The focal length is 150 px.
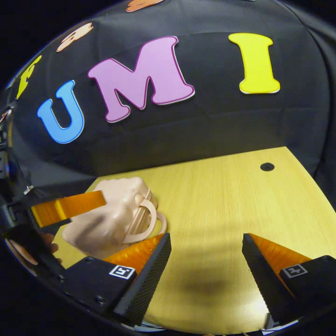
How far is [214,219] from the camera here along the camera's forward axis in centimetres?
37.9

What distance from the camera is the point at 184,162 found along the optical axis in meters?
0.68

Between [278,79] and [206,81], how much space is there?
0.26 metres

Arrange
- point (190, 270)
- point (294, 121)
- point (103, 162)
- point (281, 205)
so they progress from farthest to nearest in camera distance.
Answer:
point (103, 162) > point (294, 121) > point (281, 205) > point (190, 270)

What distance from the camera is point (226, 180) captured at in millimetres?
497

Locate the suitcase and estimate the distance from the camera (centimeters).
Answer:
(108,219), 32.0 centimeters

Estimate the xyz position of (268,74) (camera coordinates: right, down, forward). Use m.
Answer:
(0.312, -0.377, 0.332)

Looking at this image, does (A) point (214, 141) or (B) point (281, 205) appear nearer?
(B) point (281, 205)

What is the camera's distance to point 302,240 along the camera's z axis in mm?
196

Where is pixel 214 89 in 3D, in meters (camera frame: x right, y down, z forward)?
(0.139, -0.303, 0.425)

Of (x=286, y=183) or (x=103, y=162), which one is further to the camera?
(x=103, y=162)

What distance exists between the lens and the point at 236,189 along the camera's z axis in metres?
0.44

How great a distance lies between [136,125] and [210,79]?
13.36 inches

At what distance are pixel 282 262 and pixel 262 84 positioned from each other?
1.839 ft

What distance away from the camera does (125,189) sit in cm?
43.1

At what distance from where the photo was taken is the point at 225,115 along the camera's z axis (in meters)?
0.48

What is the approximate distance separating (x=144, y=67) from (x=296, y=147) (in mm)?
727

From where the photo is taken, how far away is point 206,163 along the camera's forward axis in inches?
25.01
